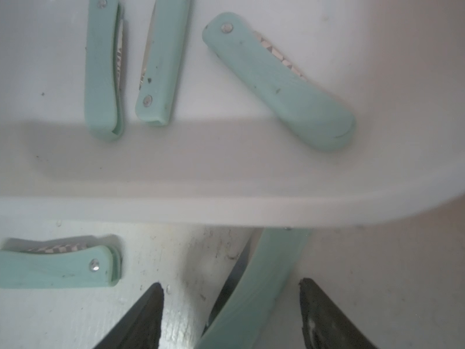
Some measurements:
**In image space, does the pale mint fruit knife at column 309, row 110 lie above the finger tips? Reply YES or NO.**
YES

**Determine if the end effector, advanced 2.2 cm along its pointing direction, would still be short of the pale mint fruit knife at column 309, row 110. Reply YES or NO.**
YES

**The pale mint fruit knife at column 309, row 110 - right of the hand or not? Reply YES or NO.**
YES

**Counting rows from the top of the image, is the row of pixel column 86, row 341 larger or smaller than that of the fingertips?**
larger

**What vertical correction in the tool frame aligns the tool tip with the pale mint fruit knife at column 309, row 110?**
up: 7.2 cm

